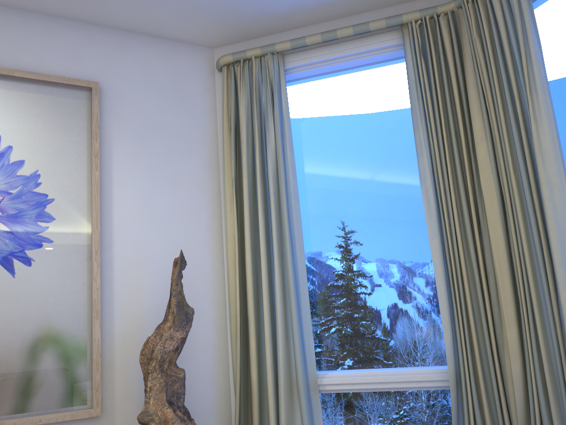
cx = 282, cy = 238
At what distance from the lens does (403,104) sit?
232 cm

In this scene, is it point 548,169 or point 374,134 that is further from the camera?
point 374,134

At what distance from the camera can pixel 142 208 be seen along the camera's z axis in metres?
2.25

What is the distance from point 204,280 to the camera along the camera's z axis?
7.62 ft

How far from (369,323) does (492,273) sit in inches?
22.4

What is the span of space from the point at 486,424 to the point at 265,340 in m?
0.95

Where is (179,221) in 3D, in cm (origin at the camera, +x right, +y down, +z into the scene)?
(-49, -8, 232)

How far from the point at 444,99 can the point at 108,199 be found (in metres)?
1.56

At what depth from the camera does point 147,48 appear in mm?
2412

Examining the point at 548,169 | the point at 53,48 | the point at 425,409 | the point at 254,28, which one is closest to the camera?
the point at 548,169

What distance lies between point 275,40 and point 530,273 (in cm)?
163

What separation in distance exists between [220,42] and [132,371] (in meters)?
1.67

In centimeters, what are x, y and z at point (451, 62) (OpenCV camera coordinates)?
(74, -77, 214)

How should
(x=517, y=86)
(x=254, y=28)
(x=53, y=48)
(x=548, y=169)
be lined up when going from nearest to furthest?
1. (x=548, y=169)
2. (x=517, y=86)
3. (x=53, y=48)
4. (x=254, y=28)

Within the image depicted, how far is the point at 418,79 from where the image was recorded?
2194mm

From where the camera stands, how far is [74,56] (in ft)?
7.35

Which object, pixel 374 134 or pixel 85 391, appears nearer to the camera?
pixel 85 391

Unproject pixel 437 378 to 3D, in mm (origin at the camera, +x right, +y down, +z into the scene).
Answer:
(643, 579, 2037)

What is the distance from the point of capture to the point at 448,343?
1.99m

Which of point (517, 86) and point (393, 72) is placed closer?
point (517, 86)

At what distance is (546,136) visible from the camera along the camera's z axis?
1799 mm

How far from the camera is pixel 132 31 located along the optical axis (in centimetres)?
238

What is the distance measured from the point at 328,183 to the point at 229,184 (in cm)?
48
